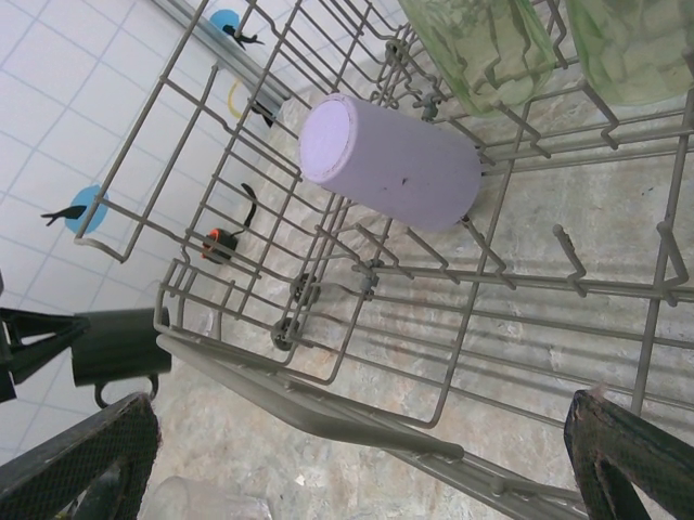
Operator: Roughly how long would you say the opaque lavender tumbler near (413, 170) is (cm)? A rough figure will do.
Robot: ~14 centimeters.
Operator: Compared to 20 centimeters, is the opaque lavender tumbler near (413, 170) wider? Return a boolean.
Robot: False
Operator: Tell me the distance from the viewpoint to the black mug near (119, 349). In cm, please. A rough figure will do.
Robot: ~46 centimeters.
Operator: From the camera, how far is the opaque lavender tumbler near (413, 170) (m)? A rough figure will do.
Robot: ~0.29 meters.
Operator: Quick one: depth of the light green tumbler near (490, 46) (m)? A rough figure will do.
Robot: ~0.30 meters.
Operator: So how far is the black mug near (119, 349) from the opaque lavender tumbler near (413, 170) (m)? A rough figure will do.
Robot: ~0.37 meters.
